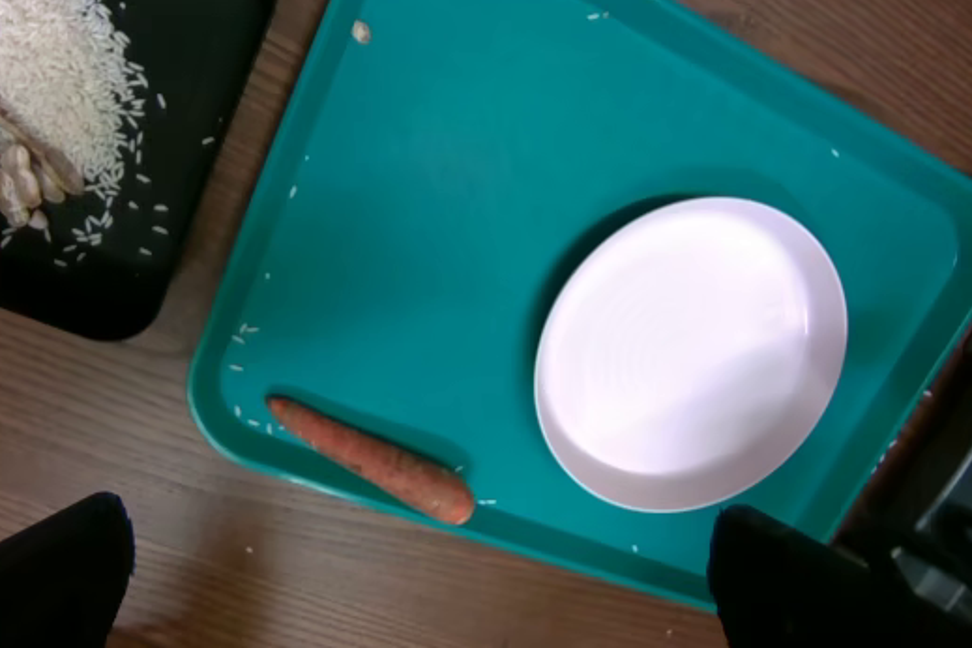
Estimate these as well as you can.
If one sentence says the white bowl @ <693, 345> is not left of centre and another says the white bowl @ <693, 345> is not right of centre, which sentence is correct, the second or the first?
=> the first
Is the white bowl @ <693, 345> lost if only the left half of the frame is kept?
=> yes
